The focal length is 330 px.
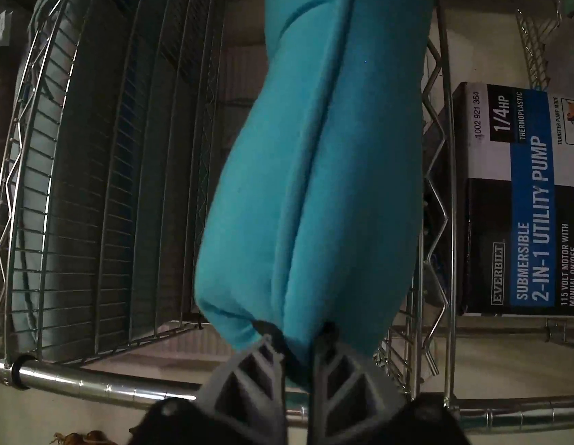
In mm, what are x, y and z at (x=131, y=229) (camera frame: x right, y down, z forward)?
(-229, 8, 483)

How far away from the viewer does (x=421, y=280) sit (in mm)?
220

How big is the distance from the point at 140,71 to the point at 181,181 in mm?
211

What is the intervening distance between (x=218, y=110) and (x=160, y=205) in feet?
1.202

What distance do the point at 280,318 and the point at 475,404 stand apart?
7.41 inches

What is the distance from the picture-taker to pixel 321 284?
10.9cm

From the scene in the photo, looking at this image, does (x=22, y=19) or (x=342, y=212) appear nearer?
(x=342, y=212)

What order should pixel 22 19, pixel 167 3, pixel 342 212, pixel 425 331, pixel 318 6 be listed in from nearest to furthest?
pixel 342 212
pixel 318 6
pixel 425 331
pixel 22 19
pixel 167 3

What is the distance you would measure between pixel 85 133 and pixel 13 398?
88.7 cm

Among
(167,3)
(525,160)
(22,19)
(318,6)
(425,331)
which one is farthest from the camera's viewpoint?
(167,3)

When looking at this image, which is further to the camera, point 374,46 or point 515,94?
point 515,94

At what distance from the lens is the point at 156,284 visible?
1.814 ft

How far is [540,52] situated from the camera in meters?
0.644

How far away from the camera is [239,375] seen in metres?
0.088

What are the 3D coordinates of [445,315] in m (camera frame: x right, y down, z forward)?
(0.114, 0.065, 0.225)

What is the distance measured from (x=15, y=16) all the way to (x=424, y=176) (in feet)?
1.670

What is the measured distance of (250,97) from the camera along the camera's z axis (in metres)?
0.892

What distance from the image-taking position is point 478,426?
195 mm

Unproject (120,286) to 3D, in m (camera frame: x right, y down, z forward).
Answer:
(-0.236, 0.088, 0.458)

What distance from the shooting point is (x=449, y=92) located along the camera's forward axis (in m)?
0.236

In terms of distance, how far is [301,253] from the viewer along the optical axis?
0.359 feet

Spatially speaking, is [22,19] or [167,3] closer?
[22,19]

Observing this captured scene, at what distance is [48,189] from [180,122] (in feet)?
1.151
